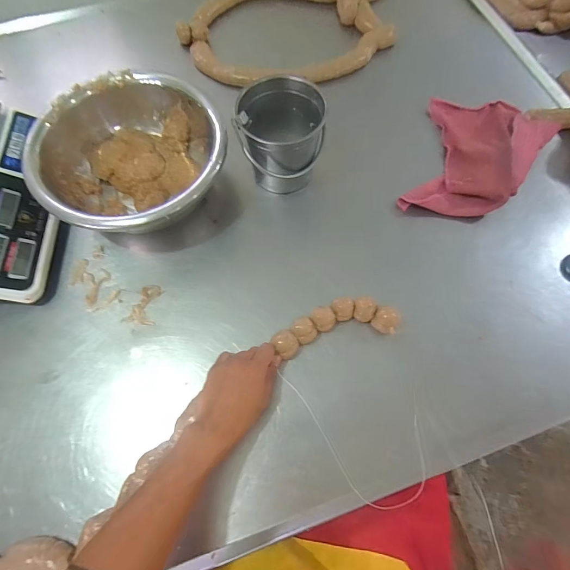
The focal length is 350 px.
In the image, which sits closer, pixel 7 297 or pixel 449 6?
pixel 7 297

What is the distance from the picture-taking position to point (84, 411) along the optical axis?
481 millimetres

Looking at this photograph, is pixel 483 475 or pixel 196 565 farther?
pixel 483 475

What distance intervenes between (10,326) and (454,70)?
3.050 feet

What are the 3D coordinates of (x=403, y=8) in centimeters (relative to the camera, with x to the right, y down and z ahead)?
(25.4, -59.2, 75.0)

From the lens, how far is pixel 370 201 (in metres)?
0.614

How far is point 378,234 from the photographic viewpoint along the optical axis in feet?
1.974

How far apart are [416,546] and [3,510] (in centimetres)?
51.5

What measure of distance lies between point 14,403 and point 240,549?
0.362 metres

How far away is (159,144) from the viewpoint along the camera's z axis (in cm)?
61.8

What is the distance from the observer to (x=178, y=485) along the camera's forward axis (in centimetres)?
36.2

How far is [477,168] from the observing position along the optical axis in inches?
23.17

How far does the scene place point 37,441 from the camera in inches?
18.49

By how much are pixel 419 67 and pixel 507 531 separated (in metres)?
1.347

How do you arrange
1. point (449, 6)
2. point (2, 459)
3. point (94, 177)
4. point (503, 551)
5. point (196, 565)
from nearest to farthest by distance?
point (196, 565) → point (2, 459) → point (94, 177) → point (449, 6) → point (503, 551)

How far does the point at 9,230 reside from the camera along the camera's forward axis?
51.5 cm

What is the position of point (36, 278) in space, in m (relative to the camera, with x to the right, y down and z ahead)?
(-0.368, -0.009, 0.517)

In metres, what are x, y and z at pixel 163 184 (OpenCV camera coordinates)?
(-0.210, -0.173, 0.604)

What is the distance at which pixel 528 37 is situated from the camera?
76.6 centimetres

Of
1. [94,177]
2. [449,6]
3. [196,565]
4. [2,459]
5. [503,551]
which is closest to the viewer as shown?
[196,565]

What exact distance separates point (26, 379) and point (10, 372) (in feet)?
0.097

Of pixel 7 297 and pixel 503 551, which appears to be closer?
pixel 7 297

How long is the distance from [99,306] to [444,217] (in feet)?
1.901
